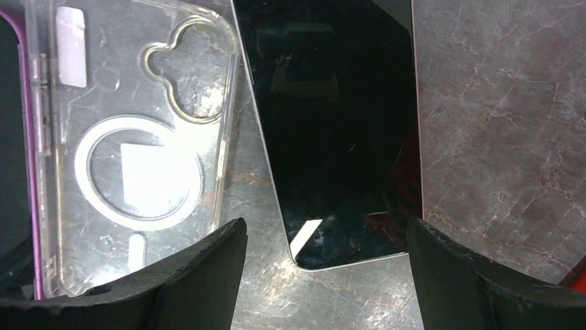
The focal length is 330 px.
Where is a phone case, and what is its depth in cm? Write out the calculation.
Pixel: (137, 59)
Edge pixels: (37, 148), (229, 138)
Apparent size = √((229 − 37)² + (148 − 138)²) = 192 px
True size ≈ 8.0 cm
Distance = focal length × true size / apparent size = 330 × 8.0 / 192 = 13.8 cm
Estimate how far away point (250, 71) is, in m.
0.140
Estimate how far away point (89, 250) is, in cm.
16.4
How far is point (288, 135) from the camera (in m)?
0.151
